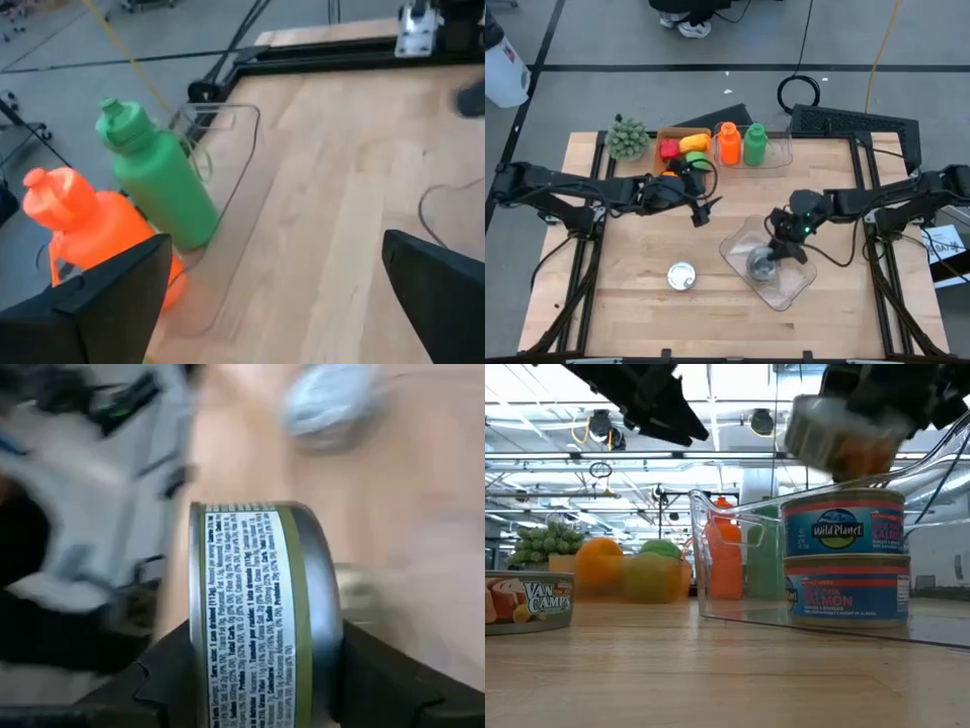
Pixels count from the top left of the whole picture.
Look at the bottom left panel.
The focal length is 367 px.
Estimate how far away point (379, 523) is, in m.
0.259
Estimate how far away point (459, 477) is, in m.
0.232
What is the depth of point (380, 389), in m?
0.280
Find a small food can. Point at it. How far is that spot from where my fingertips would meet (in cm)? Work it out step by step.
Where the fingertips would meet: at (261, 632), depth ≈ 10.9 cm
Small food can: at (252, 629), depth ≈ 8.3 cm
Ahead = object depth - fingertip depth = 8.3 - 10.9 = -2.6 cm
Right of the fingertips ≈ -0.5 cm
Down from the fingertips ≈ -0.5 cm
Straight-line distance = √(ahead² + right² + down²) = √((-2.6)² + (-0.5)² + (-0.5)²) = 2.7 cm
